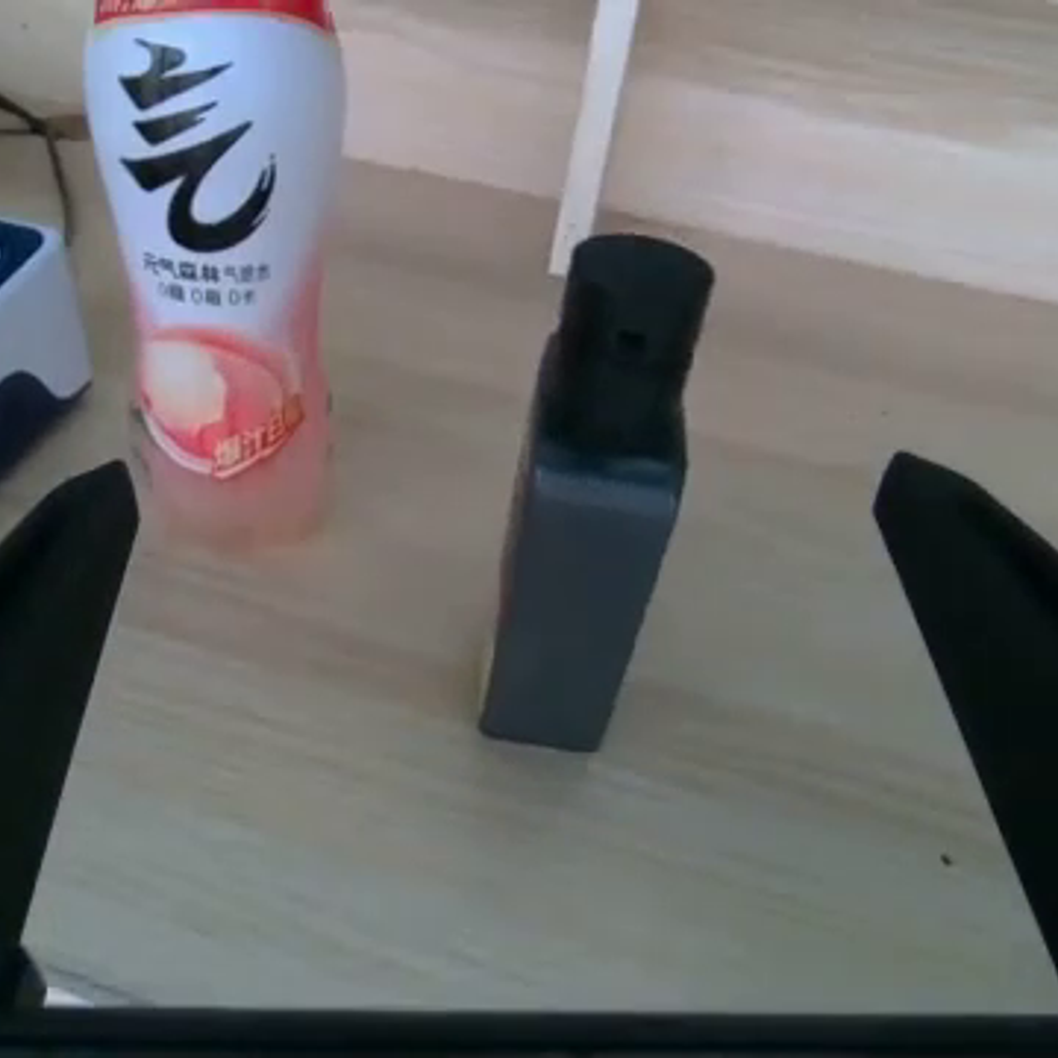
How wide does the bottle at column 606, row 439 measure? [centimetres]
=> 3 cm
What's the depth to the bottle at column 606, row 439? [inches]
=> 8 in
